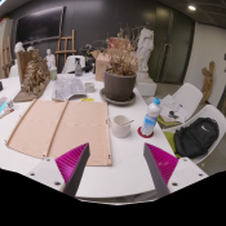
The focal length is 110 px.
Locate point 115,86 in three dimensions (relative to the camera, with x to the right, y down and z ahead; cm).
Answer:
(1.6, -17.3, 70.7)

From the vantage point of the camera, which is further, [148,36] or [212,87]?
[212,87]

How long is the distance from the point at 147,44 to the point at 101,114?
209.2cm

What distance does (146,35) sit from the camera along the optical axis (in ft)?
6.09

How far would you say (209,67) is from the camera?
6.762ft

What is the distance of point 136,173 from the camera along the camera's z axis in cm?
39.7

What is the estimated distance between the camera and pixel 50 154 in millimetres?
414

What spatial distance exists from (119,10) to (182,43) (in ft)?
7.51

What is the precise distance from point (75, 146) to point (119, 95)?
0.44 m

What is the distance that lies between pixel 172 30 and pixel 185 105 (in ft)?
8.92

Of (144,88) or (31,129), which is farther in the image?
(144,88)

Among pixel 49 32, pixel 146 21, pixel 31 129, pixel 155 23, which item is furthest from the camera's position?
pixel 155 23

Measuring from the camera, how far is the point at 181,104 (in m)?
1.32

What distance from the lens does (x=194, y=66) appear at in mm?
2852

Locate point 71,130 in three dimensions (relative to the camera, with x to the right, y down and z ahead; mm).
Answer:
(-210, 95, 544)

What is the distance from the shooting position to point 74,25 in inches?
73.73

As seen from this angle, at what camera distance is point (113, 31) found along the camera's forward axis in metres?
2.14

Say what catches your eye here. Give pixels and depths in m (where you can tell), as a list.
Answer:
- white table [115, 163]: 0.433 m
- small white cup [123, 126]
- clear water bottle [150, 116]
- black bag [196, 137]: 0.739 m
- potted dry plant [120, 80]: 0.679 m
